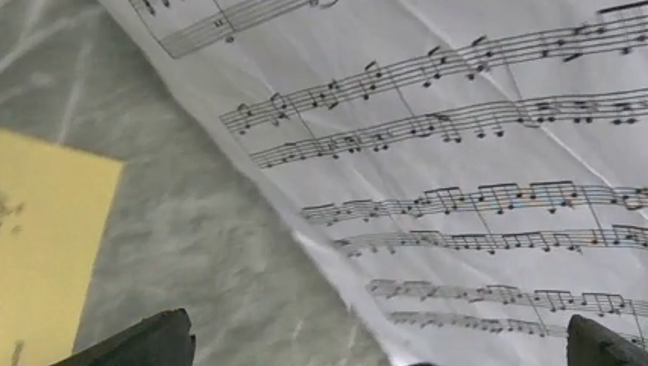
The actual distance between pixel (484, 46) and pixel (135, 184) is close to 0.169 m.
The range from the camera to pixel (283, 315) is 0.335 m.
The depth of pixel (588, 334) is 0.125 m.
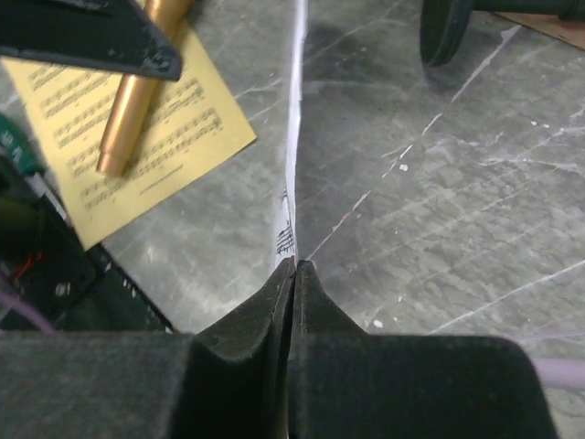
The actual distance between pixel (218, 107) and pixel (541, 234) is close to 0.326 m.
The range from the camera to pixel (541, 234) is 0.328 m.
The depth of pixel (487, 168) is 0.346 m.
